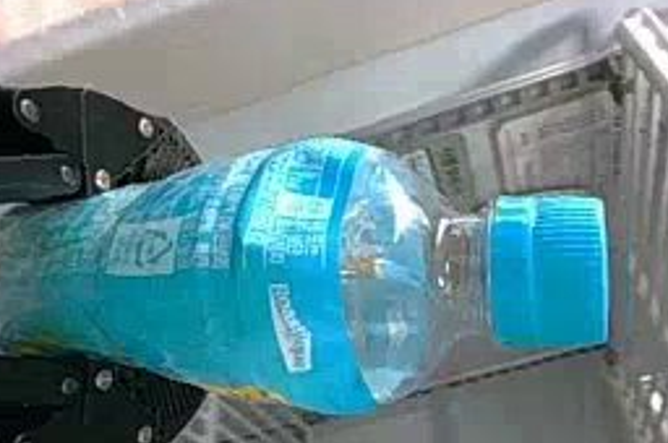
grip width for the small blue cap near [549, 254]:
0.02 m
the small blue cap near [549, 254] actual length:
0.03 m
